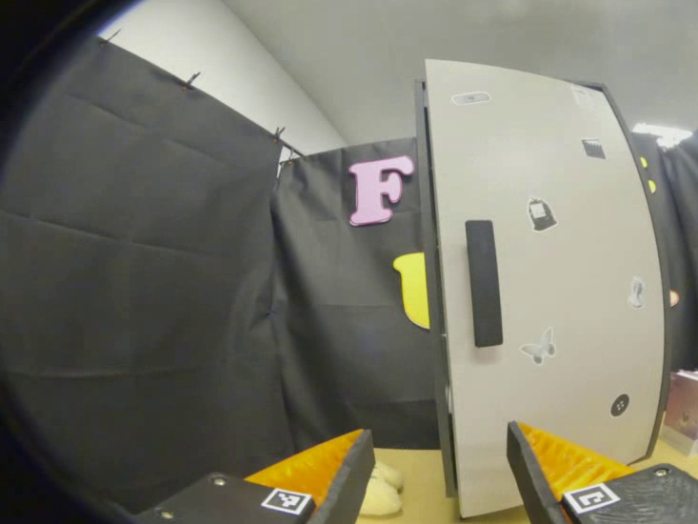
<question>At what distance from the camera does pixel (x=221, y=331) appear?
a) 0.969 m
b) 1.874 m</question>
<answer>a</answer>
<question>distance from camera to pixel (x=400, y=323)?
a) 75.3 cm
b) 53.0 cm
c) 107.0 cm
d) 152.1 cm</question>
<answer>c</answer>
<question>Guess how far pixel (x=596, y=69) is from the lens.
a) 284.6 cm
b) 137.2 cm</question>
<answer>b</answer>
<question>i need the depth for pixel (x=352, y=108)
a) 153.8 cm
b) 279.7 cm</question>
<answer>b</answer>
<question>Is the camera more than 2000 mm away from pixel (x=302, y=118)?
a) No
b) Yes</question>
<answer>b</answer>
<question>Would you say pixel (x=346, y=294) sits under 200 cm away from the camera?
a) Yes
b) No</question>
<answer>a</answer>
